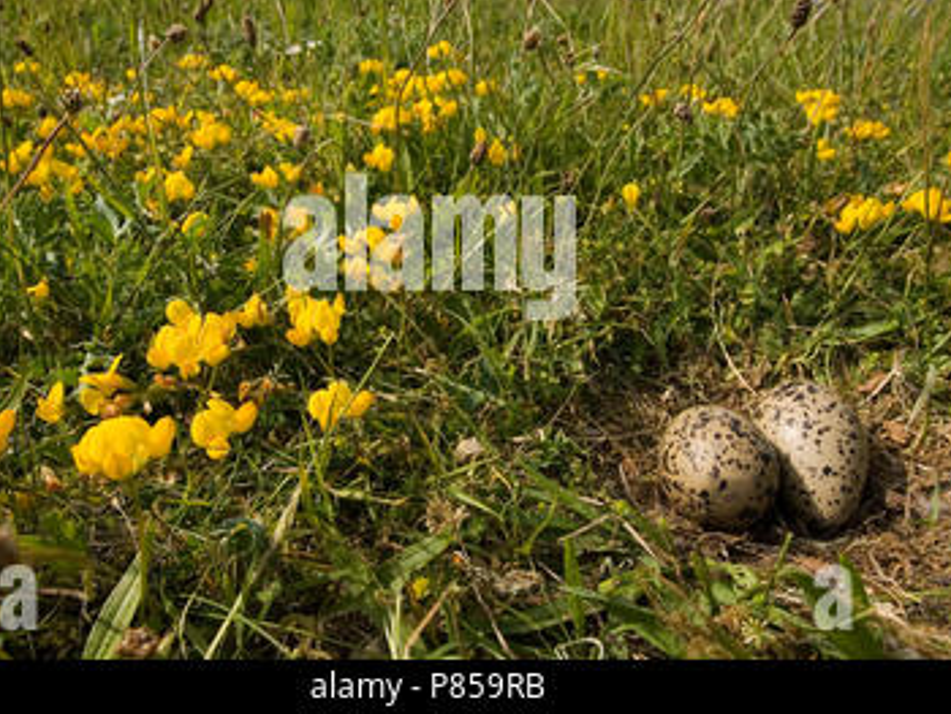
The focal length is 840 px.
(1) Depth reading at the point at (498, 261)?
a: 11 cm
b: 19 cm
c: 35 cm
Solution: c
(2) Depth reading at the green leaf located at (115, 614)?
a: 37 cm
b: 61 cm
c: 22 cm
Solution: c
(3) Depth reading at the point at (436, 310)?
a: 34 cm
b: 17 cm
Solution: a
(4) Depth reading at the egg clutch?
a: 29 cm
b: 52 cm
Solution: a
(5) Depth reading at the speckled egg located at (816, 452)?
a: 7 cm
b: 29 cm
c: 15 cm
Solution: b
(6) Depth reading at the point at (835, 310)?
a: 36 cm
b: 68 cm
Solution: a
